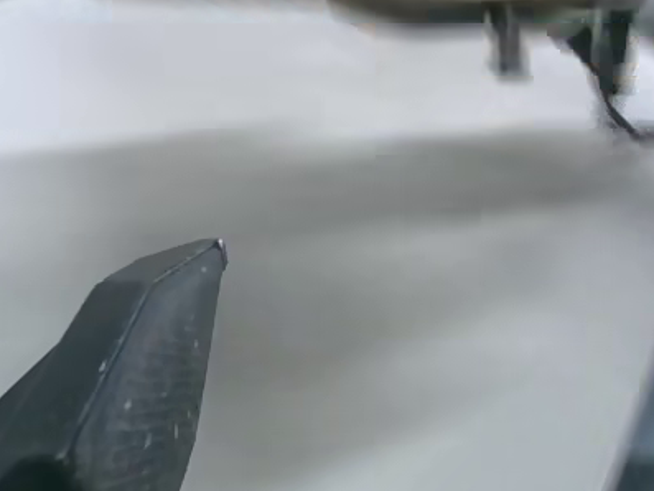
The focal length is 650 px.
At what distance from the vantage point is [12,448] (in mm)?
59

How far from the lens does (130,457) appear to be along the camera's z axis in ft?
0.220

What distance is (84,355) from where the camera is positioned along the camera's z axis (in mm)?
66

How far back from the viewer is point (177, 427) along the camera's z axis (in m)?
0.080

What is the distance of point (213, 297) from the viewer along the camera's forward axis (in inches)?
3.81

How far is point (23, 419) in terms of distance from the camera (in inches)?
2.40

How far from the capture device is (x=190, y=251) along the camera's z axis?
0.307 ft
